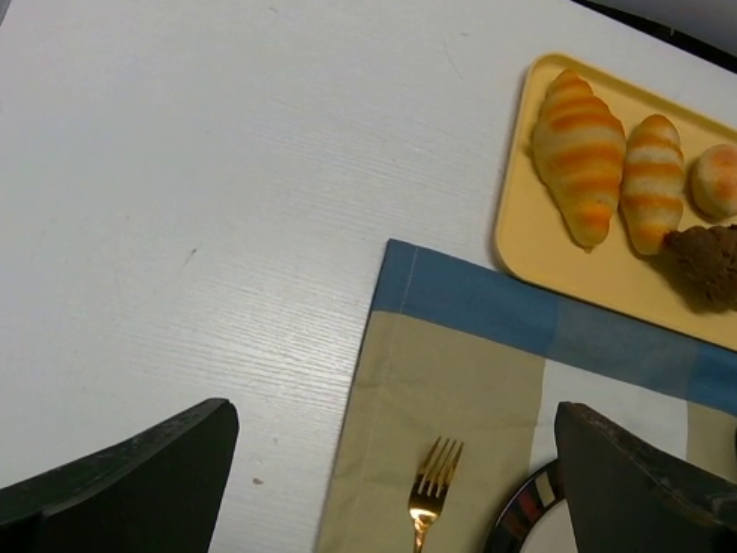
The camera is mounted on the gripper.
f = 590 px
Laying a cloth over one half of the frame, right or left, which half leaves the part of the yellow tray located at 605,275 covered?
Right.

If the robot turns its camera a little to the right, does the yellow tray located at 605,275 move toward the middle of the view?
Yes.

